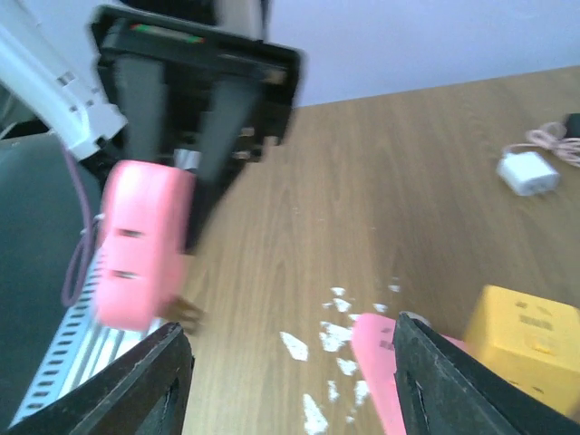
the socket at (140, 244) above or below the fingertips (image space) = above
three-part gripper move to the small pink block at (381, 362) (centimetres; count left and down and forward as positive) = -6.9, 14.9, 12.4
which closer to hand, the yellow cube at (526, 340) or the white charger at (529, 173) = yellow cube
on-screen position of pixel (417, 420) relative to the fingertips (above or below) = below
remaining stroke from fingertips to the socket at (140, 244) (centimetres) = 2.2
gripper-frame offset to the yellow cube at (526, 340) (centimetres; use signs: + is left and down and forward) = -14.7, 9.3, 9.2
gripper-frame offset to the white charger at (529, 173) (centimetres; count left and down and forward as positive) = -27.0, 5.8, 30.9
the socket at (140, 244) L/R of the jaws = left
